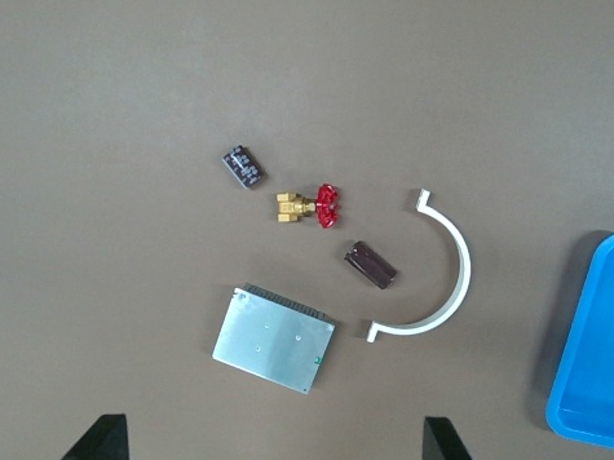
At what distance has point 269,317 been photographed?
2.007 feet

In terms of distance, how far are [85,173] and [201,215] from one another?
159 mm

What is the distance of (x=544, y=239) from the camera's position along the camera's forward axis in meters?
0.607

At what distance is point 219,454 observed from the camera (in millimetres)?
680

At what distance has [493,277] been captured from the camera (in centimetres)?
61.8

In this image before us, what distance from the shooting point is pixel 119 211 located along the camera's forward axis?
65.0 cm

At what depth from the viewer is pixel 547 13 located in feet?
1.895

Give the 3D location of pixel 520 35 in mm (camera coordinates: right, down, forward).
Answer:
(245, -223, 583)

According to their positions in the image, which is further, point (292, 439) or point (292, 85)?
point (292, 439)

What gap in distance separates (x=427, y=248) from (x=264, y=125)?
0.825 ft

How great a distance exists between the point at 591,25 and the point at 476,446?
533 millimetres

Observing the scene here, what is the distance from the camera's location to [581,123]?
58.8cm

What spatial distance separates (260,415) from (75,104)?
0.471 metres

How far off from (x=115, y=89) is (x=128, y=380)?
0.385 metres

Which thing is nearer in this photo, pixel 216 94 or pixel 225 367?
pixel 216 94

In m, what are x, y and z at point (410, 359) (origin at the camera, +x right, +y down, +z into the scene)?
(0.134, 0.168, 0.640)

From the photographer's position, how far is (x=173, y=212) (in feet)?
2.113

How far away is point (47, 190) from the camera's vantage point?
0.655m

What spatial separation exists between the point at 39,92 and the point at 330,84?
369mm

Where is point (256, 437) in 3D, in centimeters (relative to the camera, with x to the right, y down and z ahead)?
(-6.9, 28.4, 67.2)

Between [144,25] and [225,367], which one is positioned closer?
[144,25]
